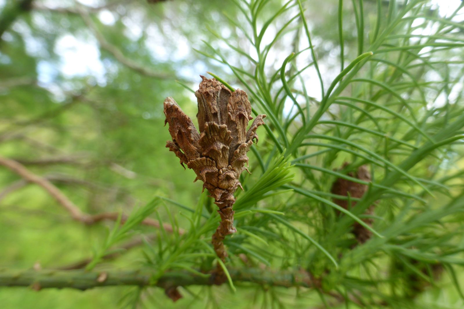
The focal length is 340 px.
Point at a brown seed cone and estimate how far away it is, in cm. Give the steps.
Location: (215, 147)
Endpoints: (207, 78), (224, 279)
Size in the image = √((224 - 207)² + (279 - 78)²) = 202 px
Real size ≈ 3.8 cm
Distance = focal length × real size / size in the image = 340 × 3.8 / 202 = 6.4 cm
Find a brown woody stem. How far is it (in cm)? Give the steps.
Location: (223, 231)
Endpoints: (217, 283), (227, 194)
Size in the image = √((227 - 217)² + (283 - 194)²) = 90 px
Real size ≈ 2.0 cm
Distance = focal length × real size / size in the image = 340 × 2.0 / 90 = 7.6 cm
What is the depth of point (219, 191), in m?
0.066
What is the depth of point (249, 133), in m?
0.067
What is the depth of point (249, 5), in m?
0.090
